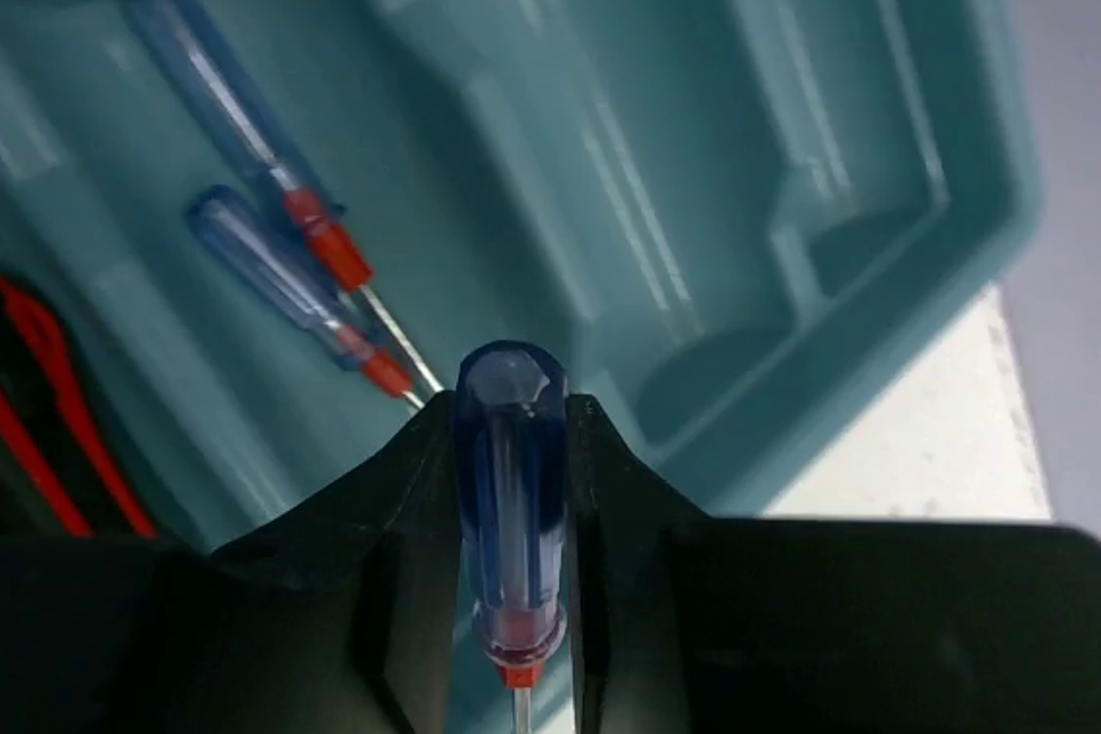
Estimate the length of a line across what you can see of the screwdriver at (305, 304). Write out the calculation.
Physical span ≈ 2.0 cm
Edges: (291, 320), (327, 280)
Span in pixels = √((327 - 291)² + (320 - 280)²) = 54 px
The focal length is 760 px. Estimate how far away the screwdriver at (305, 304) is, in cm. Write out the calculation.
Depth = focal length · physical span / span in pixels = 760 · 2.0 / 54 = 28.1 cm
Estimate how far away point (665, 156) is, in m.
0.338
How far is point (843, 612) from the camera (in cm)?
3.2
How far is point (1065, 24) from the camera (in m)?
0.415
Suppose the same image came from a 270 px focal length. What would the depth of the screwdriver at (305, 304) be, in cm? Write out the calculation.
Depth = focal length · physical span / span in pixels = 270 · 2.0 / 54 = 10.0 cm
